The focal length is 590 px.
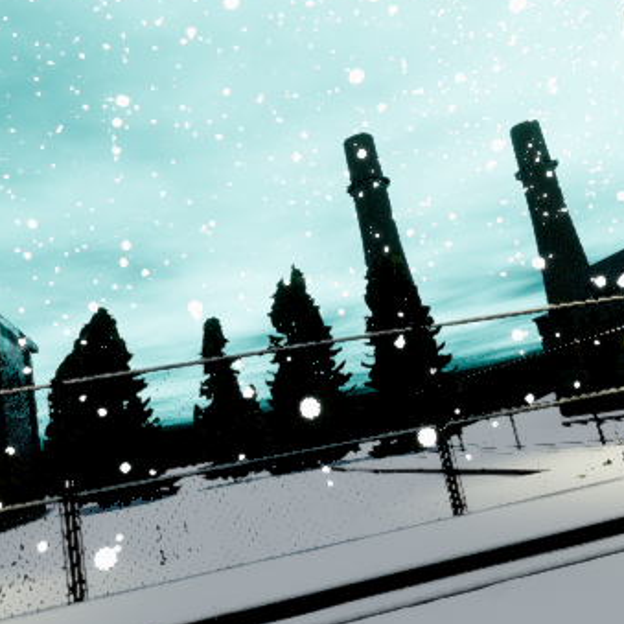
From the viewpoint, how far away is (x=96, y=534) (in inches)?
761

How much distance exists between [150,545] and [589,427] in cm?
2300

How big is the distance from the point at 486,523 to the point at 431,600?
7.86 ft

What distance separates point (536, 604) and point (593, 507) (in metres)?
3.08

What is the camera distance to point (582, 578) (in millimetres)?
5708

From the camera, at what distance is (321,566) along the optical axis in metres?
7.16

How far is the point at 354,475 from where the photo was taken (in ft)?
80.5

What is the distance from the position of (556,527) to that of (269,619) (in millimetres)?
3424

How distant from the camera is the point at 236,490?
2995cm

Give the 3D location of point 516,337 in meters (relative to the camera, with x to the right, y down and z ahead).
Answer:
(1.53, 0.21, 4.51)

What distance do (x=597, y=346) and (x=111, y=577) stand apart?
38565mm

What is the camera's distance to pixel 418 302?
3658 centimetres

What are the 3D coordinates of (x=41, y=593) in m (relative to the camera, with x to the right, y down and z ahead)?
(-4.20, 4.38, 8.86)

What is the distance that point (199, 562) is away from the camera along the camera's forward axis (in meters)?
9.10

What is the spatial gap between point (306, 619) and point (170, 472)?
212 feet

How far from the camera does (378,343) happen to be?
37.5 m

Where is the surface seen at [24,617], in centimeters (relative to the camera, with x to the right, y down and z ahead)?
(-368, 392, 729)

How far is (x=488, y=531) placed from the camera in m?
7.44

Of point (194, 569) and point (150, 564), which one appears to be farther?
point (150, 564)
